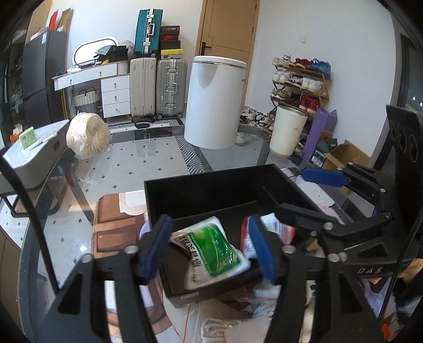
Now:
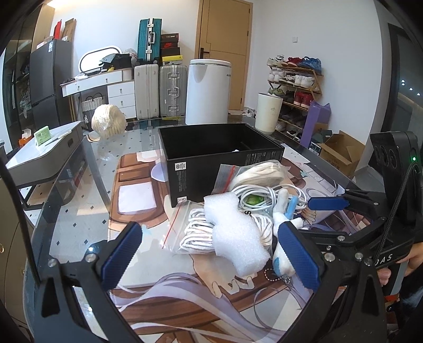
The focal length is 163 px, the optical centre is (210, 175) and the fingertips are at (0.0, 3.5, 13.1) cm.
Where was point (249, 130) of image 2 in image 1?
[277, 174]
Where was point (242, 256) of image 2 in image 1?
out of view
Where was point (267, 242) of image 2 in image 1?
out of view
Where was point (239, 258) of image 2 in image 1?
out of view
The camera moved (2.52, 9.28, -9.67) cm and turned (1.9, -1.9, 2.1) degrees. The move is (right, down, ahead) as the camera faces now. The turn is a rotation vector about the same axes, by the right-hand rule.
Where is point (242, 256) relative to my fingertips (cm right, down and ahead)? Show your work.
In image 1: out of view, so can't triangulate
Estimated depth: about 11.1 cm
Right of the camera: about 2.4 cm
Down from the camera: about 6.2 cm
From the fingertips = (right, down, depth) - fingertips = (2.4, 6.2, 11.1) - (0.0, 3.5, 13.1) = (2.4, 2.7, -2.0) cm
Between the fingers? no
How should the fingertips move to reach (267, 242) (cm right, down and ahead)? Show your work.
In image 1: out of view, so can't triangulate
Estimated depth: about 14.7 cm
Right of the camera: about 5.8 cm
Down from the camera: about 6.8 cm
From the fingertips = (right, down, depth) - fingertips = (5.8, 6.8, 14.7) - (0.0, 3.5, 13.1) = (5.8, 3.3, 1.6) cm
Between the fingers? no
